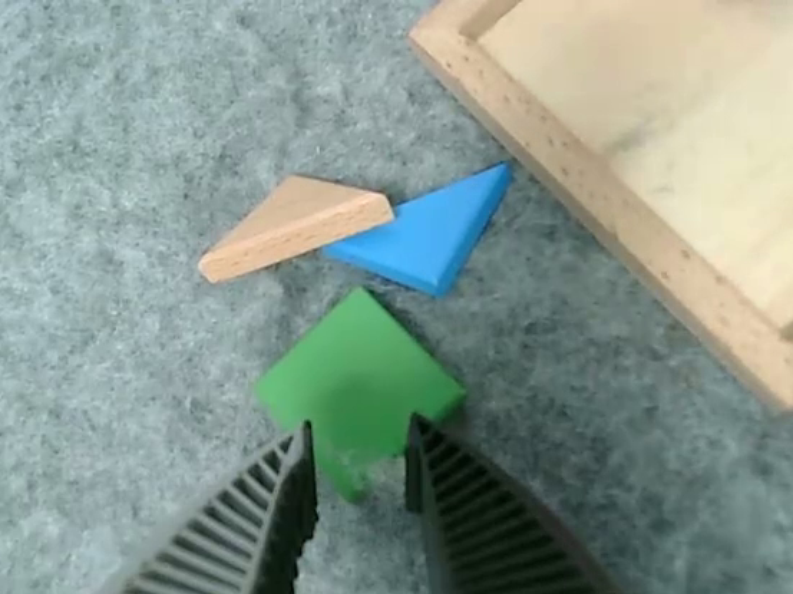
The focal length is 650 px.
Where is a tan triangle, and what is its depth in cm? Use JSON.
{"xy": [309, 214], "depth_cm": 13.8}
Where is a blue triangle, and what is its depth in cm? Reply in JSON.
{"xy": [419, 250], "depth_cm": 13.6}
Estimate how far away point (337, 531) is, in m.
0.143
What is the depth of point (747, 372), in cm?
12.1
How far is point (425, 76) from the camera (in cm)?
14.9
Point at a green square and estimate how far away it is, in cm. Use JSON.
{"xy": [356, 376], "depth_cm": 13.6}
